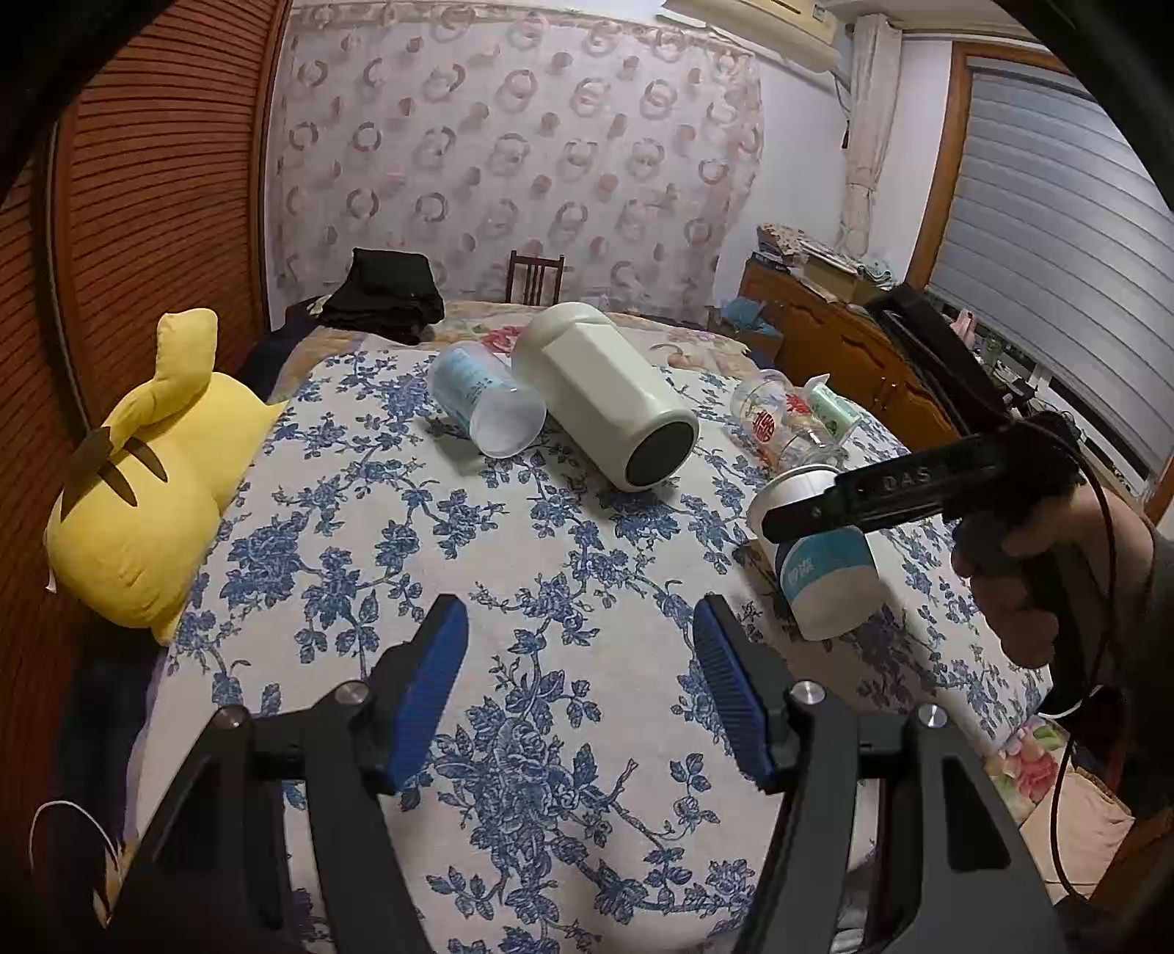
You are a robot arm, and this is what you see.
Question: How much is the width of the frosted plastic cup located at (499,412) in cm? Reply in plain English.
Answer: About 4.8 centimetres, judging by the image.

